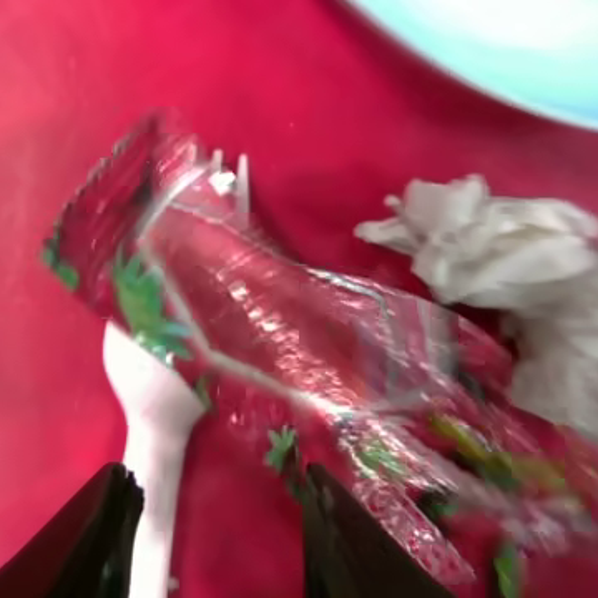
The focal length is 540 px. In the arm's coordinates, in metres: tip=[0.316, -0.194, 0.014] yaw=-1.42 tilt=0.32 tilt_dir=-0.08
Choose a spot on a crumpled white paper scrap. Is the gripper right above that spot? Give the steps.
Crumpled white paper scrap: pixel (552, 299)
Spot straight below the gripper: (209, 443)
Error right in the picture ≈ 0.059 m
Error up in the picture ≈ 0.034 m
Picture right, in the arm's axes = (cos(yaw), sin(yaw)) = (cos(-1.42), sin(-1.42)) = (0.150, -0.989)
Picture up, in the arm's axes = (-sin(yaw), cos(yaw)) = (0.989, 0.150)
Move = error right * picture right + error up * picture up = 0.059 * (0.150, -0.989) + 0.034 * (0.989, 0.150) = (0.042, -0.053) m
Goal = tip + move = (0.316, -0.194) + (0.042, -0.053) = (0.358, -0.247) m
Length of the move = sqrt(0.042^2 + (-0.053)^2) = 0.068 m
Lined up (within 0.02 m)? 0.068 >= 0.02, so no
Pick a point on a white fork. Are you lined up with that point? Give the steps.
White fork: pixel (158, 414)
Spot straight below the gripper: (209, 443)
Error right in the picture ≈ -0.011 m
Error up in the picture ≈ 0.008 m
Picture right, in the arm's axes = (cos(yaw), sin(yaw)) = (cos(-1.42), sin(-1.42)) = (0.150, -0.989)
Picture up, in the arm's axes = (-sin(yaw), cos(yaw)) = (0.989, 0.150)
Move = error right * picture right + error up * picture up = -0.011 * (0.150, -0.989) + 0.008 * (0.989, 0.150) = (0.006, 0.012) m
Goal = tip + move = (0.316, -0.194) + (0.006, 0.012) = (0.322, -0.182) m
Length of the move = sqrt(0.006^2 + 0.012^2) = 0.013 m
Lined up (within 0.02 m)? 0.013 < 0.02, so yes
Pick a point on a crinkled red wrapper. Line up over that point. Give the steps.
Crinkled red wrapper: pixel (303, 333)
Spot straight below the gripper: (209, 443)
Error right in the picture ≈ 0.016 m
Error up in the picture ≈ 0.027 m
Picture right, in the arm's axes = (cos(yaw), sin(yaw)) = (cos(-1.42), sin(-1.42)) = (0.150, -0.989)
Picture up, in the arm's axes = (-sin(yaw), cos(yaw)) = (0.989, 0.150)
Move = error right * picture right + error up * picture up = 0.016 * (0.150, -0.989) + 0.027 * (0.989, 0.150) = (0.029, -0.012) m
Goal = tip + move = (0.316, -0.194) + (0.029, -0.012) = (0.345, -0.206) m
Length of the move = sqrt(0.029^2 + (-0.012)^2) = 0.031 m
Already lined up (within 0.02 m)? 0.031 >= 0.02, so no
